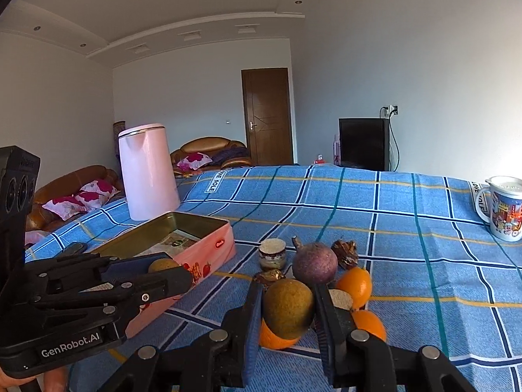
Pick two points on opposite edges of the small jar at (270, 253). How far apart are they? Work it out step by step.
Real size: about 3.3 cm
Endpoints: (258, 254), (285, 253)
Apparent size = sqrt((285 - 258)^2 + (254 - 253)^2) = 27 px
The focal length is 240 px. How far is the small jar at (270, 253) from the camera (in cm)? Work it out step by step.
Distance = focal length * real size / apparent size = 240 * 3.3 / 27 = 29.3 cm
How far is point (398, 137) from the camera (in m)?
1.552
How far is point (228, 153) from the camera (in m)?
3.538
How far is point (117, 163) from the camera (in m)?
3.453
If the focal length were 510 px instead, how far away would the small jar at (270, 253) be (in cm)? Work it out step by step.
Distance = focal length * real size / apparent size = 510 * 3.3 / 27 = 62.3 cm
